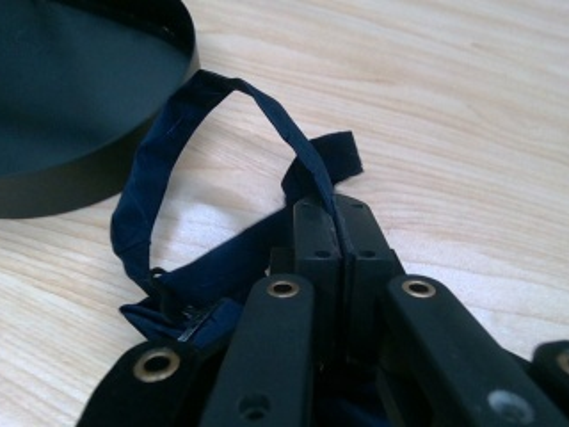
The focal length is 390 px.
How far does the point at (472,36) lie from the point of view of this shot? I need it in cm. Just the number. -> 25.7
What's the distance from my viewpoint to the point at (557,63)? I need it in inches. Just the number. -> 9.7
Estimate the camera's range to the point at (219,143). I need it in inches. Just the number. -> 7.7
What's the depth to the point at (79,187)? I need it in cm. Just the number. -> 16.1
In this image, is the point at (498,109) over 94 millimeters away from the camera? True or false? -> True.
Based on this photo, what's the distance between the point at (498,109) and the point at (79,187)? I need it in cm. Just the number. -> 22.2
